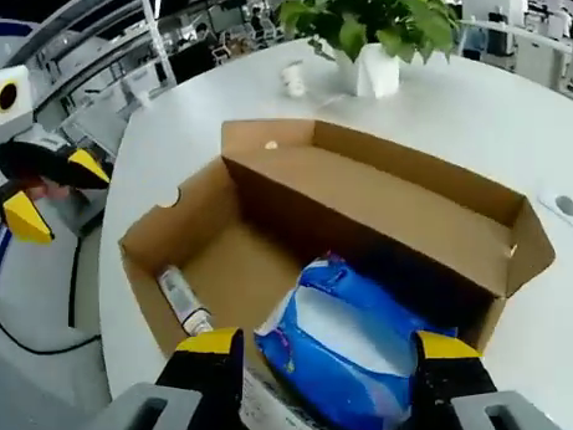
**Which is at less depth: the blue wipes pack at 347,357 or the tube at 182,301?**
the blue wipes pack

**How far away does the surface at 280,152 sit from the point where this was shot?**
approx. 31.6 cm

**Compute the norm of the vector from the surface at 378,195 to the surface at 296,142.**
approx. 17.5 cm

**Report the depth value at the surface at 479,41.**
approx. 238.2 cm

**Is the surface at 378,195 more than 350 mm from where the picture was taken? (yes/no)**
no

